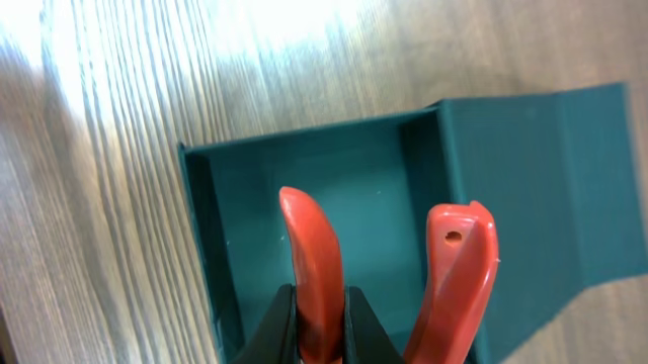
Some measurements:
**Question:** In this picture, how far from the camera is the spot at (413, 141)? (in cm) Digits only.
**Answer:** 27.9

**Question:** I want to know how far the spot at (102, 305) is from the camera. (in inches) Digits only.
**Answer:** 11.1

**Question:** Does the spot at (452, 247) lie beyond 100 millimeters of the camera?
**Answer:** no

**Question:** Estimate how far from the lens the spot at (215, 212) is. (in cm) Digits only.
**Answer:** 27.1

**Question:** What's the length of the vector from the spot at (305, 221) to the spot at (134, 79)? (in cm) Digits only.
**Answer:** 27.1

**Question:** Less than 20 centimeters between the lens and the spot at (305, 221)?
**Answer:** yes

